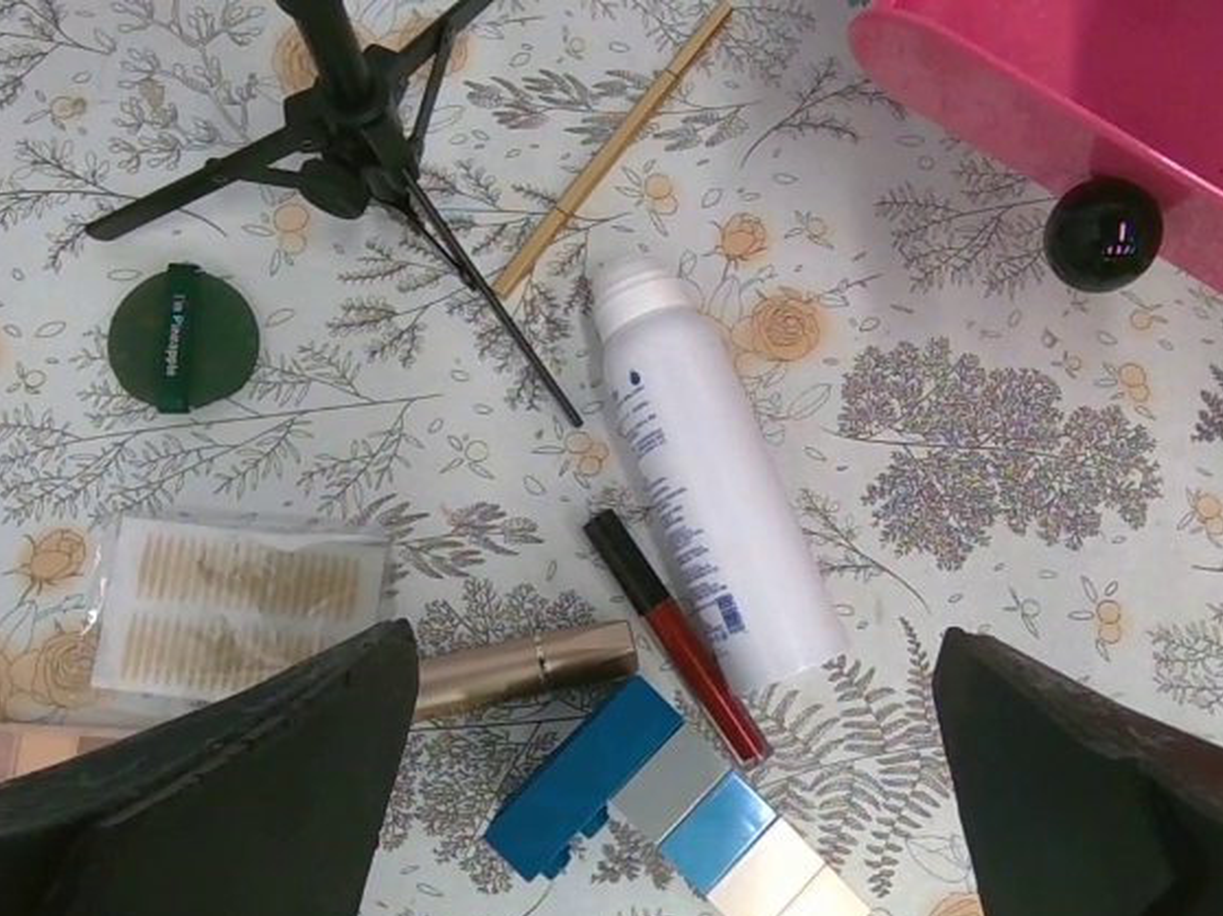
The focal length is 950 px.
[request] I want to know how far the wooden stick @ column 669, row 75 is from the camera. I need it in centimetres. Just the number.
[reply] 37.2
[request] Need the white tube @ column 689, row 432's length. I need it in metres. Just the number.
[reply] 0.153
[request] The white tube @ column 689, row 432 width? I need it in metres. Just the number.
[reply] 0.043
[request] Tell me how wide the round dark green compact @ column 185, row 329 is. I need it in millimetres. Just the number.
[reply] 51
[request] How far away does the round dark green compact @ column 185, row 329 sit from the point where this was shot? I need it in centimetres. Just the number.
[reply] 33.0
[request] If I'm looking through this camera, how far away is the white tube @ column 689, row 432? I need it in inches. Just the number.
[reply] 12.3
